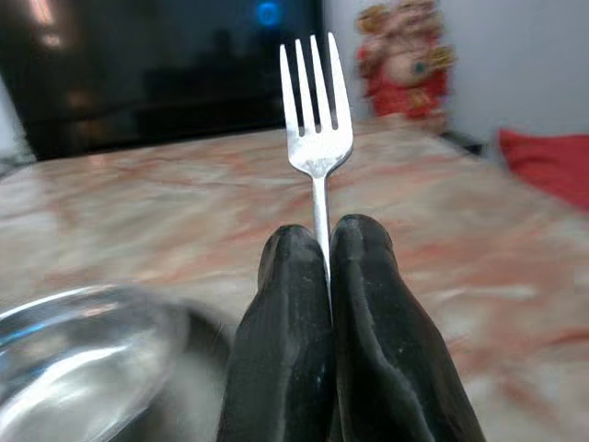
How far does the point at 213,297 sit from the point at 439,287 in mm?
187

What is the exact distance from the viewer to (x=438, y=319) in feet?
0.876

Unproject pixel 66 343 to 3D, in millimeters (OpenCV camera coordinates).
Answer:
(-152, 80, 244)

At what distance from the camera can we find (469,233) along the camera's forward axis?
14.57 inches

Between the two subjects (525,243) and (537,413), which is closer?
(537,413)

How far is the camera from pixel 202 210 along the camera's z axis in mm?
498

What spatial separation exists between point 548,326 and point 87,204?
598mm

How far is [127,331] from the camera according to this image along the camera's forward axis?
0.802 ft

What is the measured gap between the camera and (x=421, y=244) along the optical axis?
360 millimetres

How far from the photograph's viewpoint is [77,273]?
38.2 centimetres

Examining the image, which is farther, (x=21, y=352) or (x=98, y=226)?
(x=98, y=226)

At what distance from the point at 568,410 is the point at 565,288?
11.5cm

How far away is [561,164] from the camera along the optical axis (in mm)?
794

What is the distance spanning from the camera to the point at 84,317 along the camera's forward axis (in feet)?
0.812

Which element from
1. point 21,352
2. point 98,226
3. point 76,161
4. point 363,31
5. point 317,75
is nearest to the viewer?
point 317,75

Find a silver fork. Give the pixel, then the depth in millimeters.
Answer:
(317, 151), 126 millimeters

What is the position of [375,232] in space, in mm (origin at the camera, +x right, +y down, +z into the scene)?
(19, 3, 93)

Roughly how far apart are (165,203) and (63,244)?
0.137 metres
